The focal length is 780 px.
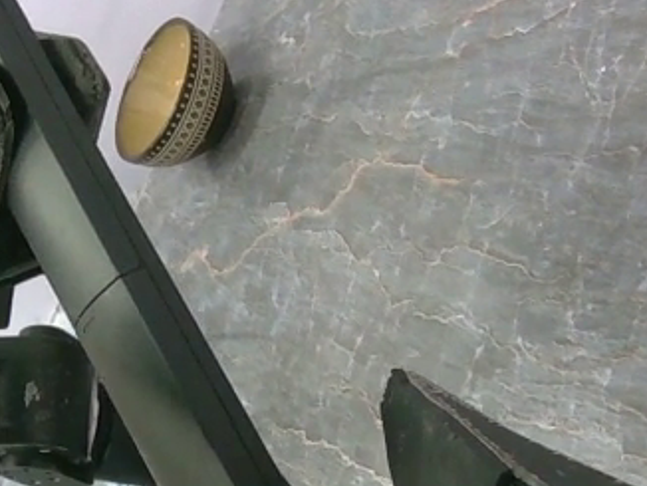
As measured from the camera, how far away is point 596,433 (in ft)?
0.98

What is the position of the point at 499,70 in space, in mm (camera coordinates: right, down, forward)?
(82, -82, 396)

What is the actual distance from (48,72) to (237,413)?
0.07m

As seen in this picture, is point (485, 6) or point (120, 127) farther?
point (120, 127)

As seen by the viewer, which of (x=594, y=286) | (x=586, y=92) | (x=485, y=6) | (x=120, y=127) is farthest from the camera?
(x=120, y=127)

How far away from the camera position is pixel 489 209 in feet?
1.22

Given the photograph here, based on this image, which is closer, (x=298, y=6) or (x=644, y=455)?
(x=644, y=455)

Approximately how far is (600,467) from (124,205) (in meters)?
0.23

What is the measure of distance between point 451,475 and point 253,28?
0.54 metres

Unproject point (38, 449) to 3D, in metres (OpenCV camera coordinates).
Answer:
(-0.154, 0.112, 0.398)

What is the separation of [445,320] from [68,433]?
211mm

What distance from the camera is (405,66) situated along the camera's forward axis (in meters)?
0.45

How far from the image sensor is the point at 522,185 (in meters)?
0.36

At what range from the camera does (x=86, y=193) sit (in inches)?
5.32

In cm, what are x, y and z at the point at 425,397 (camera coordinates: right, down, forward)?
(1.6, 2.5, 12.8)

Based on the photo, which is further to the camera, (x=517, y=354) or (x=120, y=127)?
(x=120, y=127)

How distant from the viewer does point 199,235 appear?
1.892 feet

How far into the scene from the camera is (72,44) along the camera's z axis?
0.14m

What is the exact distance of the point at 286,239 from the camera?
491mm

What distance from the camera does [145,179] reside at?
2.279 feet

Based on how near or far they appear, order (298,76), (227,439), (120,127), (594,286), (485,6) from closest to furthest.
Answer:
(227,439), (594,286), (485,6), (298,76), (120,127)

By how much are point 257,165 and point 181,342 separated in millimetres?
415

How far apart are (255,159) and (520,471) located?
46.2 cm
